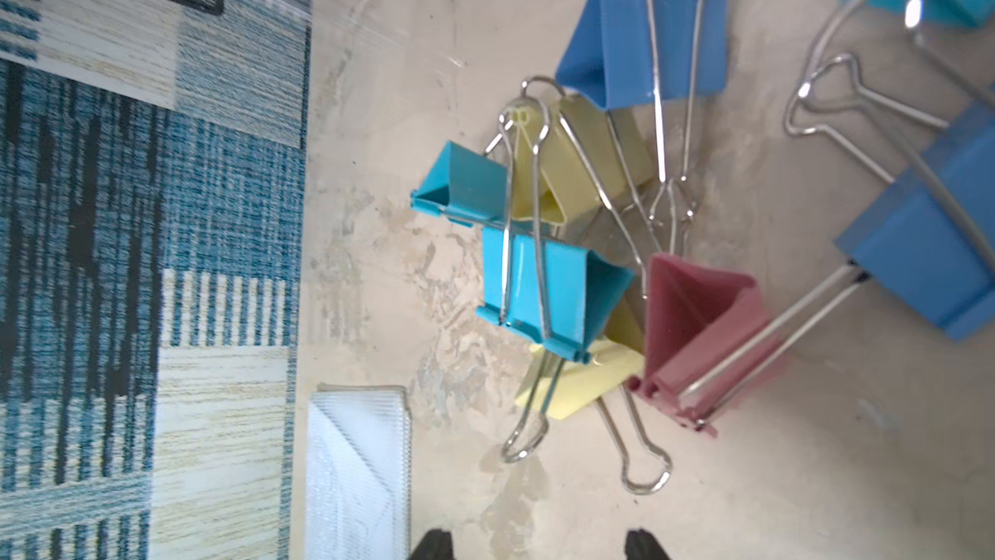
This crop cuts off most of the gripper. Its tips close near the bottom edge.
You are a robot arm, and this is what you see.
1. From the wrist camera view, how far is the blue clip at pixel column 604, row 68 from the fingertips? Answer in centimetres.
11.5cm
2. Could you estimate how far the yellow clip at pixel column 567, row 188 is from the fingertips of the gripper? Answer in centimetres.
9.4cm
